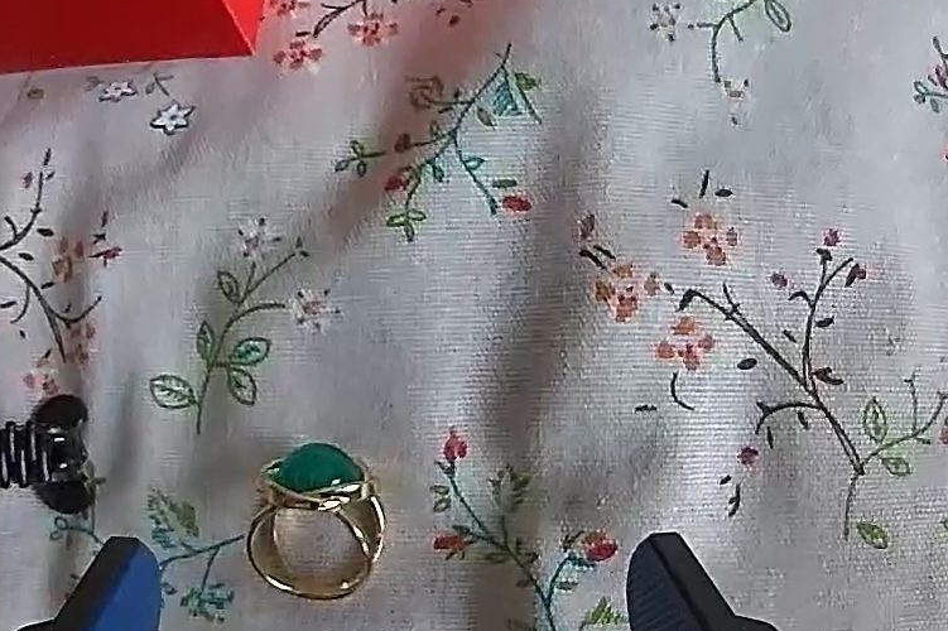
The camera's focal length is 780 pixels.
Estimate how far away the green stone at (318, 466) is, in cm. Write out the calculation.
Physical size: about 1.6 cm
Edge pixels: (269, 479), (352, 458)
Size in pixels = sqrt((352 - 269)^2 + (479 - 458)^2) = 86 px
Distance from the camera = focal length * physical size / size in pixels = 780 * 1.6 / 86 = 14.5 cm
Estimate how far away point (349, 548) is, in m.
0.14
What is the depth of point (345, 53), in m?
0.17
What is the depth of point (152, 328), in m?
0.16
